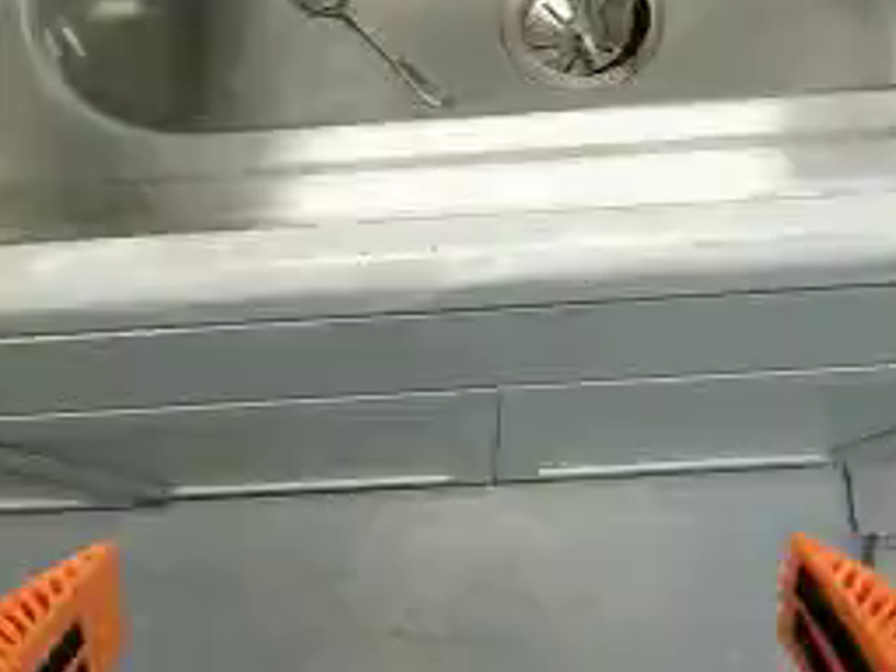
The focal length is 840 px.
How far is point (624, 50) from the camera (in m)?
0.582
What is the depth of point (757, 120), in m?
0.326
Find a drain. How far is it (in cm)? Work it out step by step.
Pixel: (572, 36)
Edges: (502, 19), (659, 19)
Span in pixels = 659 - 502 = 157 px
Physical span: about 11.0 cm
Depth = focal length * physical span / span in pixels = 840 * 11.0 / 157 = 58.9 cm
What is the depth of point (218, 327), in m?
0.350
